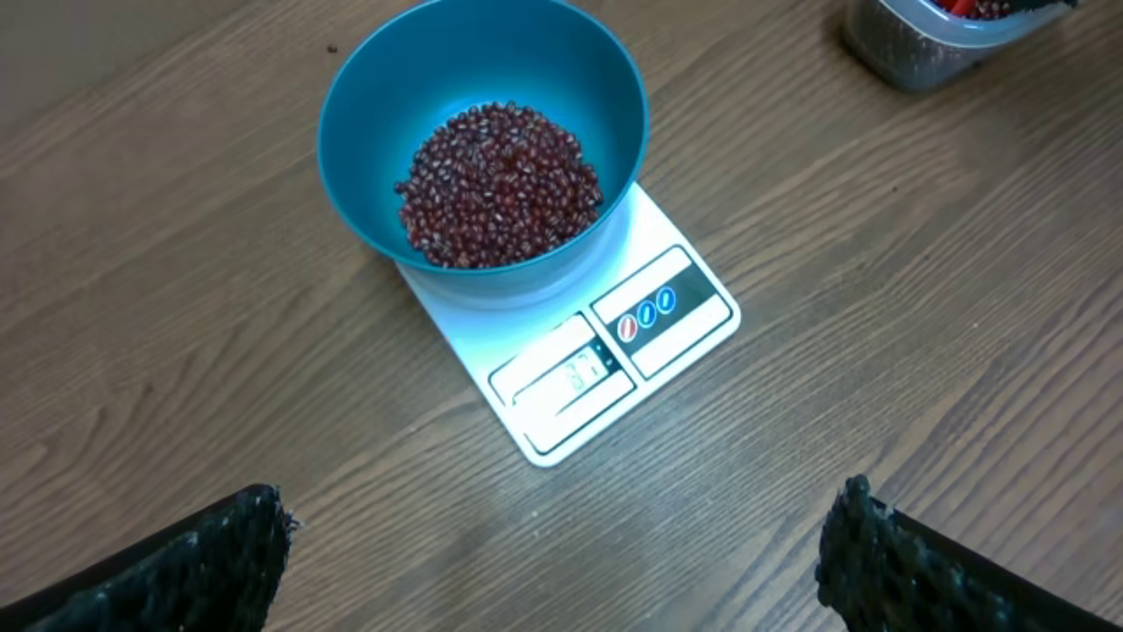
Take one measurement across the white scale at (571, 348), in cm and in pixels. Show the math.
Actual size: about 15.1 cm
Edges: (469, 371), (676, 229)
Size in the image = sqrt((676 - 469)^2 + (371 - 229)^2) = 251 px
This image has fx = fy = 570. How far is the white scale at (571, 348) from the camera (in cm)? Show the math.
Distance from the camera = focal length * actual size / size in the image = 570 * 15.1 / 251 = 34.3 cm
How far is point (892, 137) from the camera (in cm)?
38.6
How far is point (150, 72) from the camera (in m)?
0.441
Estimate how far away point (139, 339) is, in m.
0.370
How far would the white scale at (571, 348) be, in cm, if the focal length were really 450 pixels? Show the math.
Distance from the camera = focal length * actual size / size in the image = 450 * 15.1 / 251 = 27.1 cm
